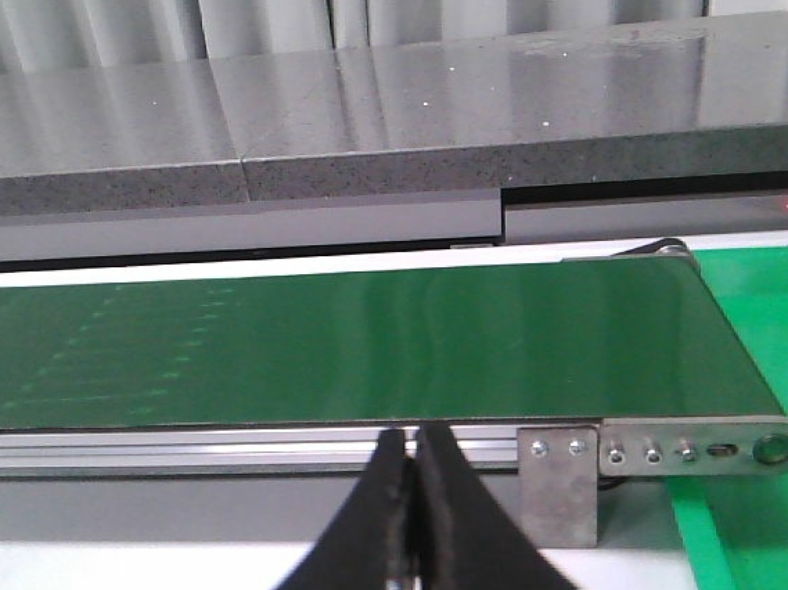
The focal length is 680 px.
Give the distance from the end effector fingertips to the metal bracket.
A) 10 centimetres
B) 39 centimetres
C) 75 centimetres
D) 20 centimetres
D
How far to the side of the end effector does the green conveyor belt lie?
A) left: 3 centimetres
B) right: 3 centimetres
A
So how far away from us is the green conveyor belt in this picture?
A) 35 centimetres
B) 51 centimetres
A
